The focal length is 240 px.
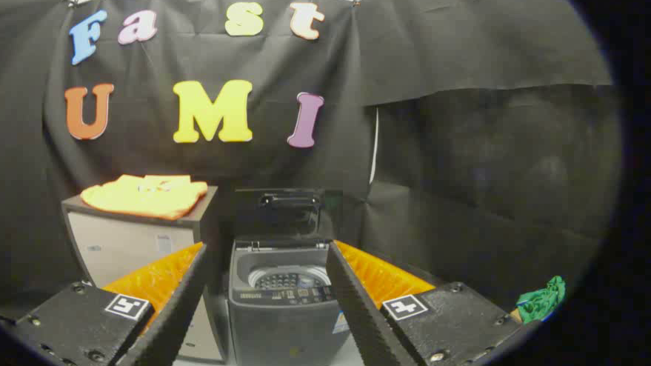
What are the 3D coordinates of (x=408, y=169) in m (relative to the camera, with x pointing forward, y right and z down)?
(1.006, 0.368, -0.058)

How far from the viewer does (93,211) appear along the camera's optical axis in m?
0.344

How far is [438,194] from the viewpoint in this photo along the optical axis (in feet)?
2.860

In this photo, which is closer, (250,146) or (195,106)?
(195,106)

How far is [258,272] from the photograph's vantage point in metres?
0.735

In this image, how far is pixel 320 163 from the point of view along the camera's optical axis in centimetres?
122.6

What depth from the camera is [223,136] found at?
3.142 feet

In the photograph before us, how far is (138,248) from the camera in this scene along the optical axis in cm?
41.1

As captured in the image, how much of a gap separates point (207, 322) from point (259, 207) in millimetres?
474

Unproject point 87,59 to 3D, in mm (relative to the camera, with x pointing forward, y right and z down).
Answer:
(556, -1167, -688)

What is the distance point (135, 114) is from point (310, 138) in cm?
86.1

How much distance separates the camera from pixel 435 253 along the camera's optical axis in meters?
0.879

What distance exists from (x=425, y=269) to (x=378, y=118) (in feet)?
2.789

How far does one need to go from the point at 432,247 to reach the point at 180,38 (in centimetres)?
154.8

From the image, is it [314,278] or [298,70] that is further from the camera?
[298,70]

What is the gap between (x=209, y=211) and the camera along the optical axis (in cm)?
57.9

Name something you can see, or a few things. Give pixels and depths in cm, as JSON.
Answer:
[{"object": "grey cabinet", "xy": [124, 238], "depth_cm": 39.3}, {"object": "open dark-grey washing machine", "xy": [284, 313], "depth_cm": 50.2}, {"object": "folded yellow-orange cloth", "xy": [146, 195], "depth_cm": 46.3}]

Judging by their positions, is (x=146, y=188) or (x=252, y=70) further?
(x=252, y=70)
